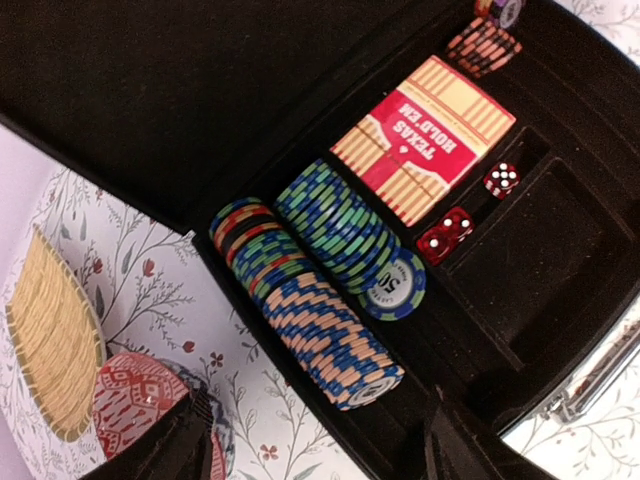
**Question:** Depth reading at the red card deck at column 425, row 135?
(a) 4in (b) 3in (c) 12in (d) 7in
**Answer:** d

**Question:** how far away is pixel column 183, row 93 from the camera in this shot
(a) 4in (b) 6in
**Answer:** b

**Question:** Need the farther of the tan slatted mat at column 55, row 340 and the pink-red woven ball at column 140, row 400 from the camera.
(a) the tan slatted mat (b) the pink-red woven ball
**Answer:** a

**Question:** what is distance of pixel column 586, row 155 to the camera
(a) 6in (b) 13in (c) 5in (d) 9in
**Answer:** a

